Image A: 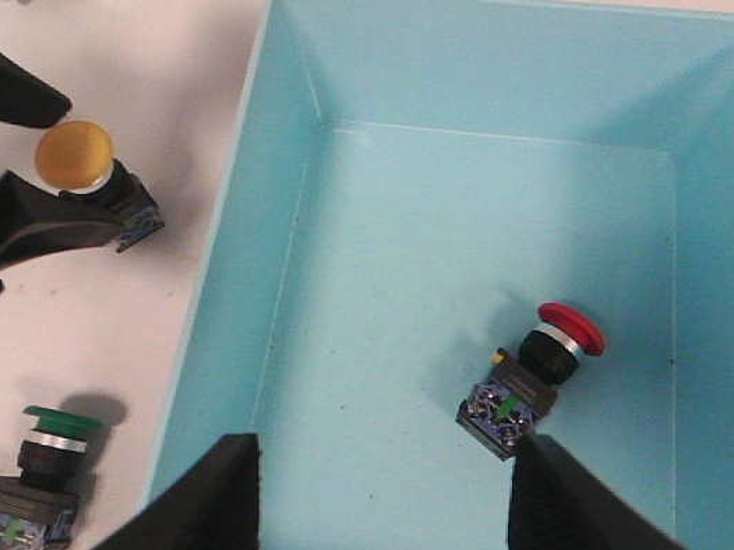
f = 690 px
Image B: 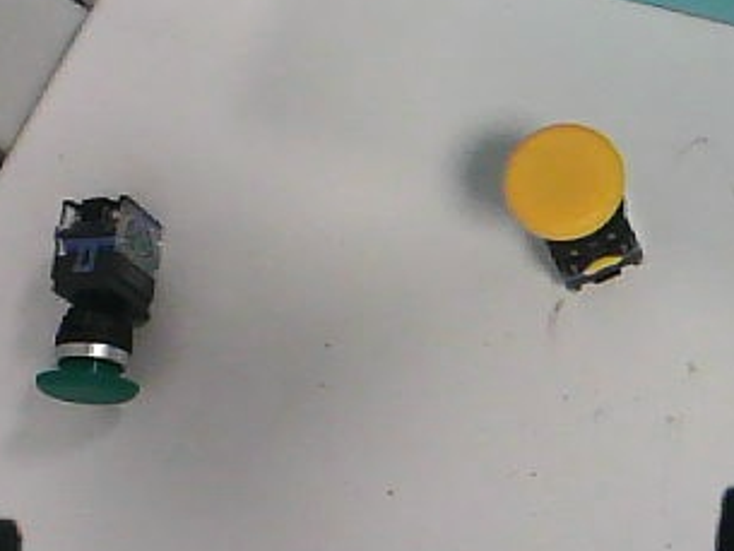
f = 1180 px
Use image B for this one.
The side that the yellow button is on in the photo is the right.
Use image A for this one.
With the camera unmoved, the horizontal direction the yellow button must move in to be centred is right.
